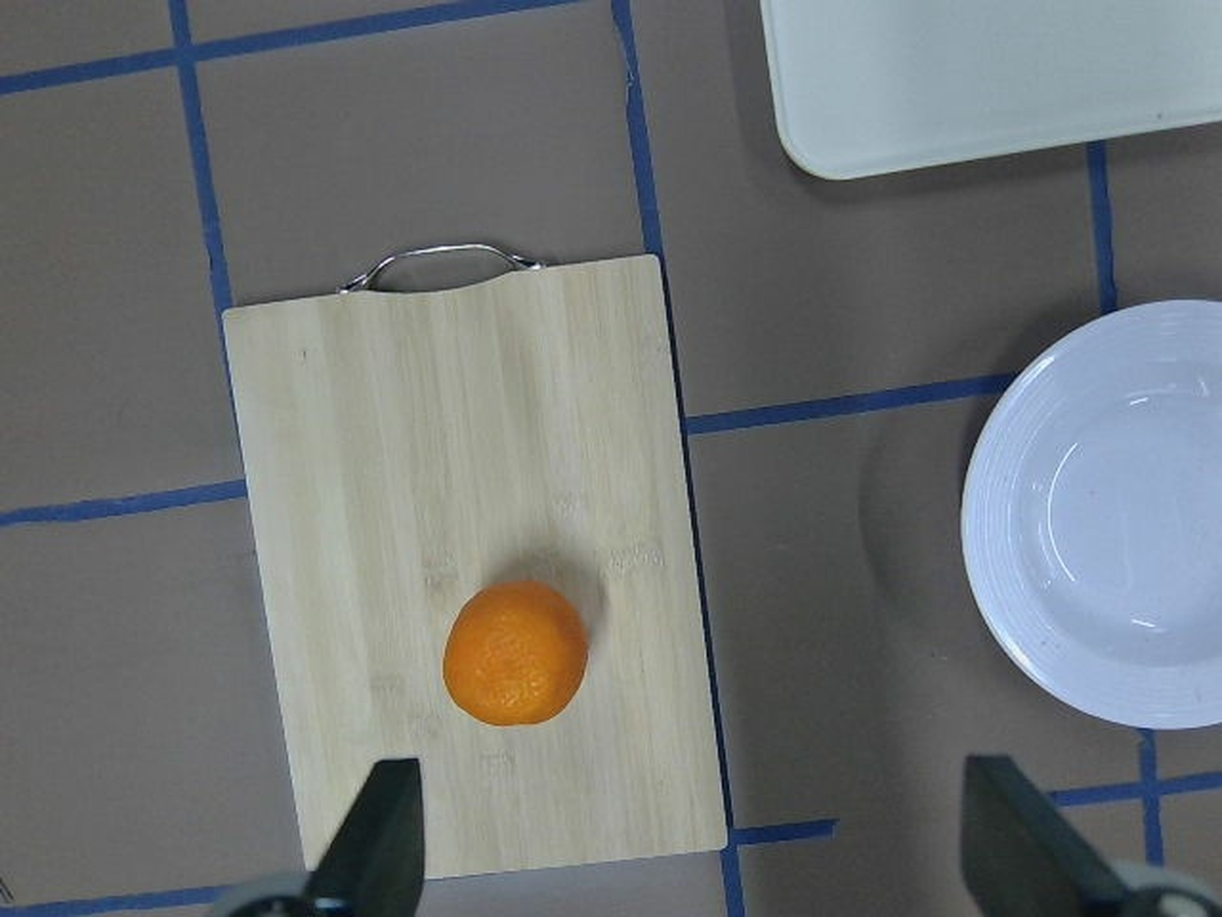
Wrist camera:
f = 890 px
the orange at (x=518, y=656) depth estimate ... 0.42m
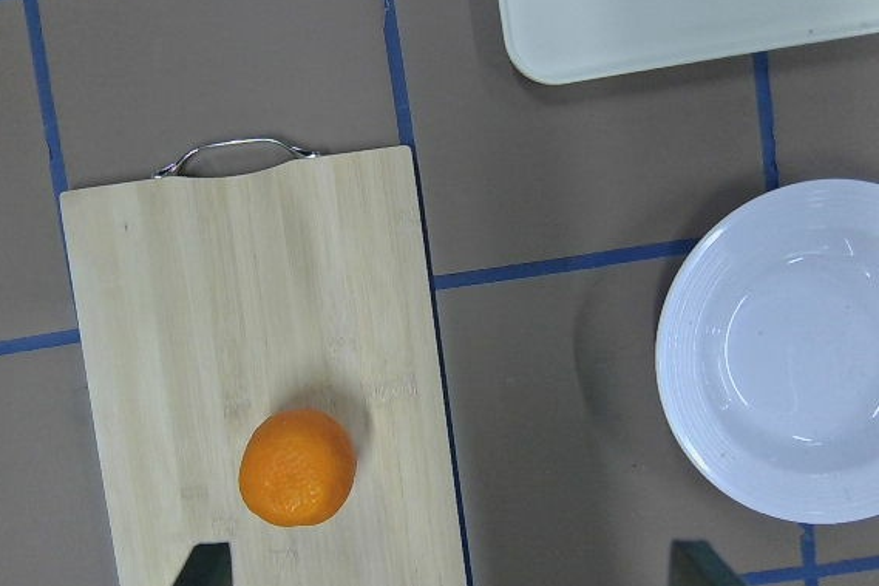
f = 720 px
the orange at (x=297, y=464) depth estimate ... 0.42m
